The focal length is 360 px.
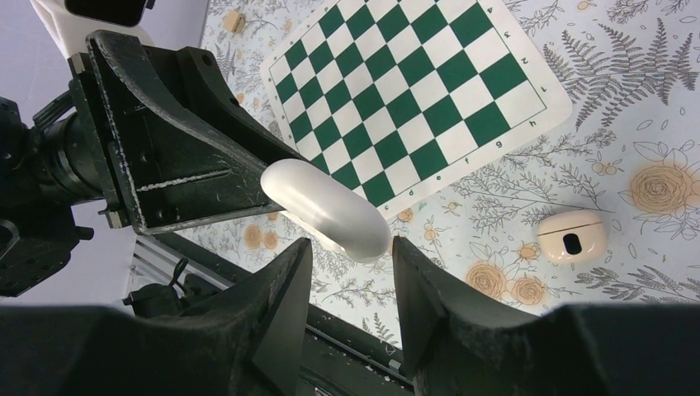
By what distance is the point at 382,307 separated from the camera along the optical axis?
0.436m

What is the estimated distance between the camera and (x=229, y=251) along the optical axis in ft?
1.966

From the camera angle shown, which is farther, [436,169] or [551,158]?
[436,169]

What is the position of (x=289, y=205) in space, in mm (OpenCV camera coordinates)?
(-28, 1, 155)

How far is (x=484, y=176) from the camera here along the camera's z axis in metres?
0.382

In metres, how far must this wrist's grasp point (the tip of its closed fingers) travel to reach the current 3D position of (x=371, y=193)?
0.308

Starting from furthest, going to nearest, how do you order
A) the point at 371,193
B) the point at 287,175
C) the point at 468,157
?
the point at 371,193, the point at 468,157, the point at 287,175

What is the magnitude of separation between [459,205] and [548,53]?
0.178 m

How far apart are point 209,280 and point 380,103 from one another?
415 mm

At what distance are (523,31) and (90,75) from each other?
1.257ft

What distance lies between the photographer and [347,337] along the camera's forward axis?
46.4 cm

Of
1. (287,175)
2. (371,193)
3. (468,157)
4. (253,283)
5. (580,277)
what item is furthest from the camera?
(371,193)

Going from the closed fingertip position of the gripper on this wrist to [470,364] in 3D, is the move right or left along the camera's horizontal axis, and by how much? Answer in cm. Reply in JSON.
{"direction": "right", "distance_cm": 1.8}

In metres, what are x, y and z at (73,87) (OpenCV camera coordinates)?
(-0.141, -0.058, 0.177)

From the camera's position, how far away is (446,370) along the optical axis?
6.5 cm

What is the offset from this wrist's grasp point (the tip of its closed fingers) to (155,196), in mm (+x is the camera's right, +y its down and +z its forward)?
(-100, -21, 32)

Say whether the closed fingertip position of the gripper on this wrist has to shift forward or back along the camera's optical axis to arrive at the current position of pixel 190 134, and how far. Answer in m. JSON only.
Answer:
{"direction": "forward", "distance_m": 0.020}

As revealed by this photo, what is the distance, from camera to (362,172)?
1.524 feet

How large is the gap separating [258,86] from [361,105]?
21.3cm

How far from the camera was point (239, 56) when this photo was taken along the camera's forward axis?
62.4cm

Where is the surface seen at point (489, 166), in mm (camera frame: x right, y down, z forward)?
(145, -38, 380)

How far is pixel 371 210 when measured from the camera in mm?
157

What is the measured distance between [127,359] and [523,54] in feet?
1.390

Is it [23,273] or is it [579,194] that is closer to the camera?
[23,273]

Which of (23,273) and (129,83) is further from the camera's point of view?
(23,273)

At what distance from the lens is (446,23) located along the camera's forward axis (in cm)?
41.7
